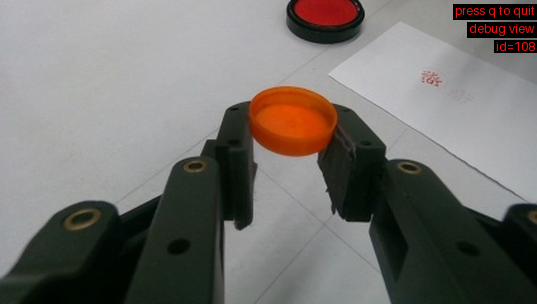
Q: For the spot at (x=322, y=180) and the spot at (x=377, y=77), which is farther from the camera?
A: spot at (x=377, y=77)
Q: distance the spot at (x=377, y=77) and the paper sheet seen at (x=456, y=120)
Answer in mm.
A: 62
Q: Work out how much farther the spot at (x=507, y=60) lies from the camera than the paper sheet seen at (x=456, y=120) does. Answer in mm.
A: 35
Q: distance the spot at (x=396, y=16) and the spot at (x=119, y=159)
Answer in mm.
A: 267
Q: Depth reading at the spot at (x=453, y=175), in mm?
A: 165
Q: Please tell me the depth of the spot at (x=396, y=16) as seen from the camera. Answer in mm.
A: 259
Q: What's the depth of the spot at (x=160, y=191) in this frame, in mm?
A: 160
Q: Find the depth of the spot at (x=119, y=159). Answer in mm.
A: 172
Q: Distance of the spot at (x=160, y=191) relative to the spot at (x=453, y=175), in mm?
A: 174
